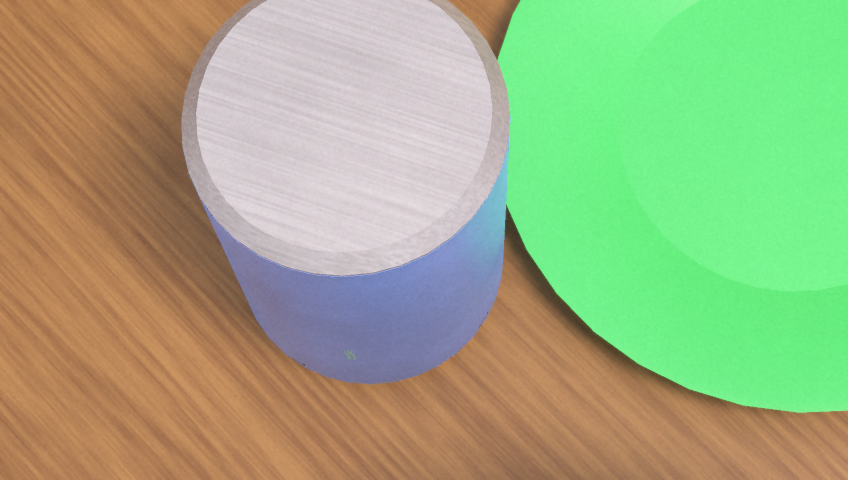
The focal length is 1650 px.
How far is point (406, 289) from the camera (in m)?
0.378
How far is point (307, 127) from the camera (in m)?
0.366
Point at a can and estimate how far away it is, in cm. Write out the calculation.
Position in the image: (355, 177)
Edges: (197, 192), (506, 192)
Span in pixels = 506 - 197 = 309 px
Real span: about 7.1 cm
Distance from the camera = focal length * real span / span in pixels = 1650 * 7.1 / 309 = 37.9 cm
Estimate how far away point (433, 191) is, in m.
0.361
